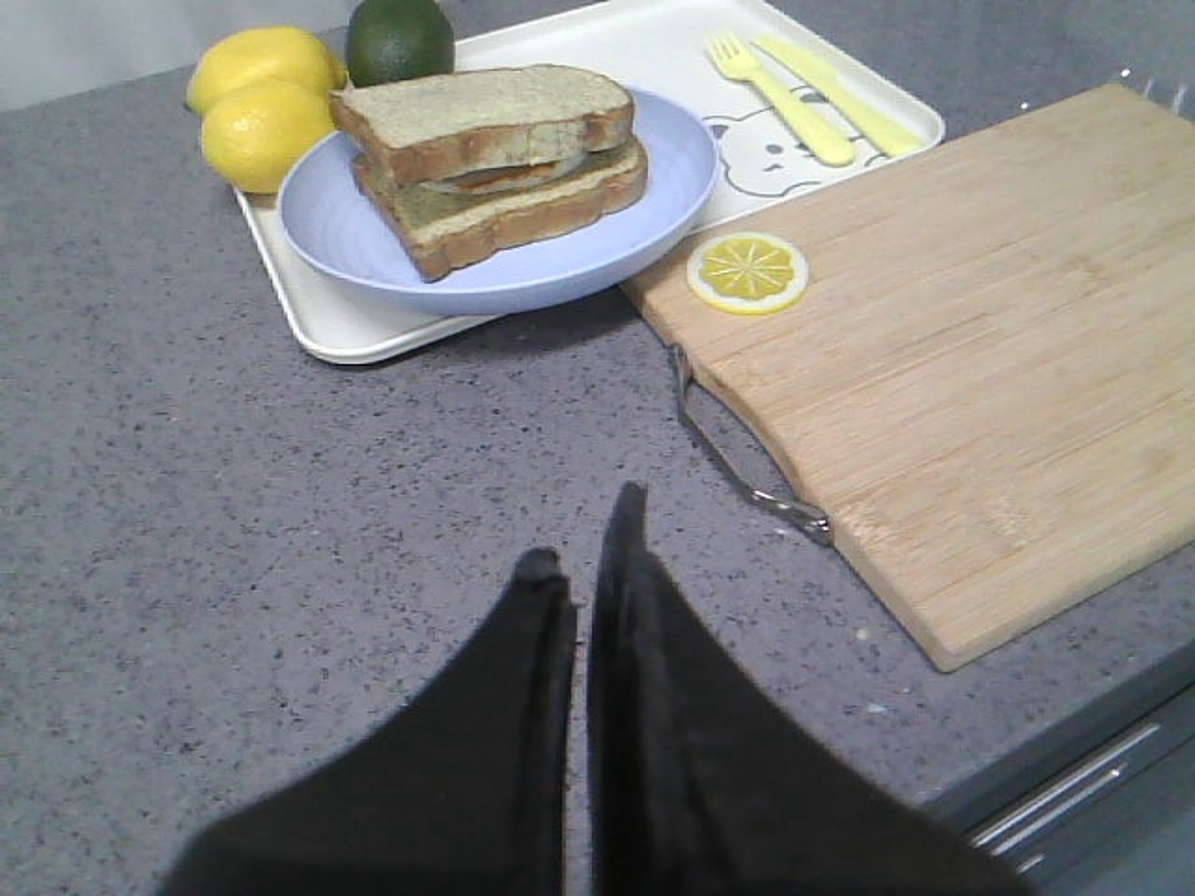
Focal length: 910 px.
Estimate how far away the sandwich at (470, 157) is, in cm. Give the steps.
Actual size ≈ 14.5 cm
Opposite edges: (365, 193), (632, 102)
Size in the image = √((632 − 365)² + (193 − 102)²) = 282 px
Distance = focal length × actual size / size in the image = 910 × 14.5 / 282 = 46.8 cm
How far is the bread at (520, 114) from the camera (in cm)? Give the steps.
Actual size ≈ 13.8 cm
Opposite edges: (355, 140), (631, 98)
Size in the image = √((631 − 355)² + (140 − 98)²) = 279 px
Distance = focal length × actual size / size in the image = 910 × 13.8 / 279 = 45.0 cm
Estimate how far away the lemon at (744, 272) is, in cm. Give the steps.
Actual size ≈ 5.7 cm
Opposite edges: (686, 272), (807, 272)
Size in the image = 807 − 686 = 121 px
Distance = focal length × actual size / size in the image = 910 × 5.7 / 121 = 42.9 cm
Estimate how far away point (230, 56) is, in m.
0.526
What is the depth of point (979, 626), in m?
0.305
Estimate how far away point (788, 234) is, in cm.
45.7
